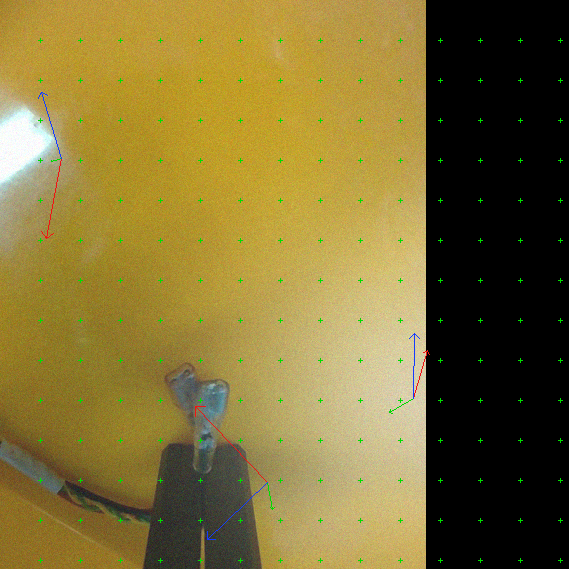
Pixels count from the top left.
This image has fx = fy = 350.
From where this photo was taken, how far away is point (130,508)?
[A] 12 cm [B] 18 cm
A
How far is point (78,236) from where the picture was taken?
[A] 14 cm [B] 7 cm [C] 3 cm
B
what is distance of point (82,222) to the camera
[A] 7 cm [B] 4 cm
A
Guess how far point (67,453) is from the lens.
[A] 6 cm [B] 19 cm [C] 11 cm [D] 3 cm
C
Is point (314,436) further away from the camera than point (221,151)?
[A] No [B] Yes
B
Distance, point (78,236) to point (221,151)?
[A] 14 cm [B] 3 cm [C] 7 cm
B
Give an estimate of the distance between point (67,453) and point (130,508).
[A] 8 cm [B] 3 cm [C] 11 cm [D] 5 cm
B
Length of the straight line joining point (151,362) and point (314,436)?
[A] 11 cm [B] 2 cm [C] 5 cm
C
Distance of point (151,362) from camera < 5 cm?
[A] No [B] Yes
A
